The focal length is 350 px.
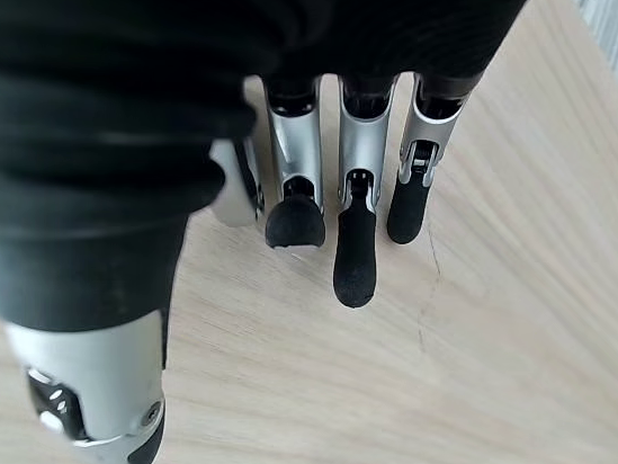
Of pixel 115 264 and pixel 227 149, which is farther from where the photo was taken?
pixel 227 149

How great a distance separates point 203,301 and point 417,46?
110 mm

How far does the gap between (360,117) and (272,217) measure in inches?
1.87

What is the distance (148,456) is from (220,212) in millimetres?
61

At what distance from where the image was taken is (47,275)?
40 mm

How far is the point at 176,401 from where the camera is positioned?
0.447 feet

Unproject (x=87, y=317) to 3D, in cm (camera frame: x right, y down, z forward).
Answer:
(-2.9, 1.1, 4.4)

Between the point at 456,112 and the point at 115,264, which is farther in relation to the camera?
the point at 456,112

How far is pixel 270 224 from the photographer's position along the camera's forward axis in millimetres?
120

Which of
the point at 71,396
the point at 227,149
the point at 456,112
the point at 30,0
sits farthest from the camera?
the point at 456,112

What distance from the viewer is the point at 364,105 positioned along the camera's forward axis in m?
0.12

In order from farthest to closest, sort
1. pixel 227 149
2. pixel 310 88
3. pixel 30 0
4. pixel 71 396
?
pixel 310 88 > pixel 227 149 > pixel 71 396 > pixel 30 0

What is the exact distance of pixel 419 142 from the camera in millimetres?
149

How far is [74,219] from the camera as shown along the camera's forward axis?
3.7 centimetres

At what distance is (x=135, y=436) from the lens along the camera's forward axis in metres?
0.06

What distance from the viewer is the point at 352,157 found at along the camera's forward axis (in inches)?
5.48

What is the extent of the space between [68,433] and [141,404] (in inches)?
0.47

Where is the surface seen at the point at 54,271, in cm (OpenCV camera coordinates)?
(-3.0, 0.5, 4.0)

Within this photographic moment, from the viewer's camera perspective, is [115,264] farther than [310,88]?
No

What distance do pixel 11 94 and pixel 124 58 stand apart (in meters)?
0.01

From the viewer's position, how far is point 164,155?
4.1 centimetres

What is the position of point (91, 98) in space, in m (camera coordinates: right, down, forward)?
(-0.021, -0.013, 0.034)

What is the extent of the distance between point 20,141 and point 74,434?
4.8cm
